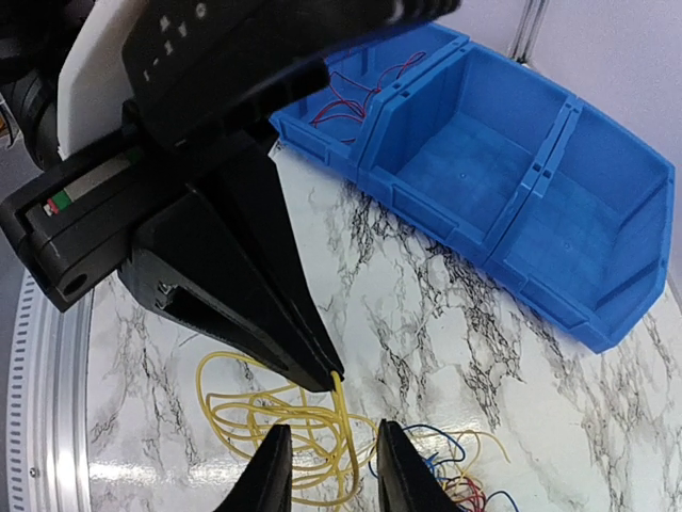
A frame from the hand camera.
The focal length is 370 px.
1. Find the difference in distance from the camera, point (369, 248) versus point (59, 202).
Approximately 30.2 centimetres
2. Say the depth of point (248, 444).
Approximately 27.9 centimetres
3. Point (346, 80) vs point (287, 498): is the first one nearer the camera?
No
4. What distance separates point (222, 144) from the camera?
Approximately 10.1 centimetres
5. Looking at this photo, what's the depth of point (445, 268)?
Approximately 36.1 centimetres
